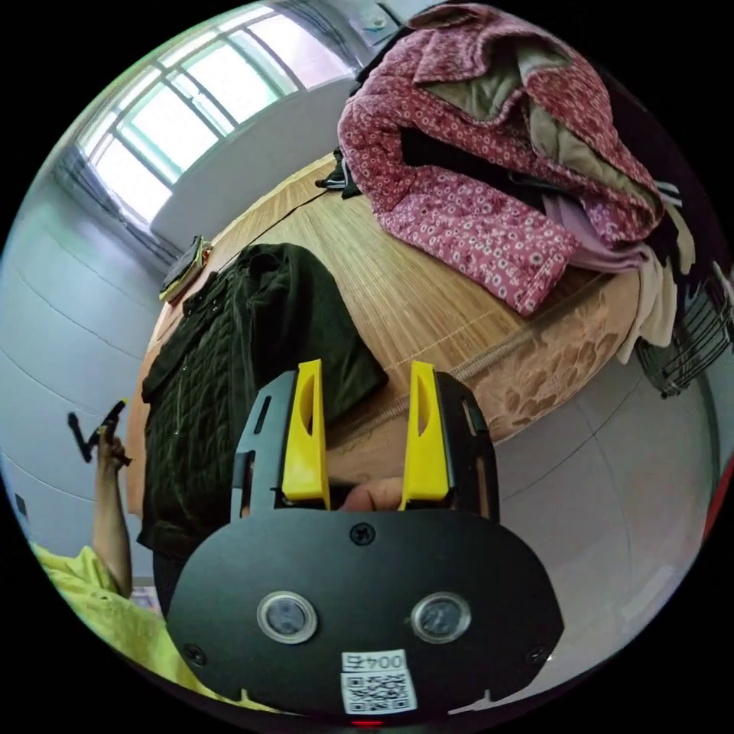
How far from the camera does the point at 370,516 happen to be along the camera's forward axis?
0.159ft

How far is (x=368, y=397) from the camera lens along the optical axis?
7.76 inches

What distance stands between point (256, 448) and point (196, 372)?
37.4 cm

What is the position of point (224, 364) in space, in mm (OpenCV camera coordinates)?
(-215, -12, 275)

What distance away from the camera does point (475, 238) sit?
6.93 inches

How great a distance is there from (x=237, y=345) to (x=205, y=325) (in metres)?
0.213

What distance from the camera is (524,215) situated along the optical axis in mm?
153

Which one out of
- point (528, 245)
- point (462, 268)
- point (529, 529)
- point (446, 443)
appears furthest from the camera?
point (529, 529)

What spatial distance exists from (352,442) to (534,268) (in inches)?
8.97

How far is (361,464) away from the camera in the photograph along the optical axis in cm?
19.5

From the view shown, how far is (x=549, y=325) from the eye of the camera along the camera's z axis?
15.4cm

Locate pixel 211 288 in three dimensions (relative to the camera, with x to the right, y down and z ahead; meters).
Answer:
(-0.458, -0.244, 0.493)

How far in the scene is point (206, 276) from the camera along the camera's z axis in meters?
0.643

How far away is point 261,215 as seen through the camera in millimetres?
665

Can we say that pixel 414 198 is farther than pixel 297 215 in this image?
No

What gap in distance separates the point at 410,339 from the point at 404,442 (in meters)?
0.098

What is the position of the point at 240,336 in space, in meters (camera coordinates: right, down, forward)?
(-0.193, -0.054, 0.284)

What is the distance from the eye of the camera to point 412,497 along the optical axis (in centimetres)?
6.0

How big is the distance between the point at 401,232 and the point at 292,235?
1.028ft

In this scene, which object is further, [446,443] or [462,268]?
[462,268]

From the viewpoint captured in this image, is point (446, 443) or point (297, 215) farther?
point (297, 215)

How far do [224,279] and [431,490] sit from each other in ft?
2.071

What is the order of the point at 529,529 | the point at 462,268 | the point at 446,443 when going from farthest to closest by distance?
the point at 529,529 → the point at 462,268 → the point at 446,443
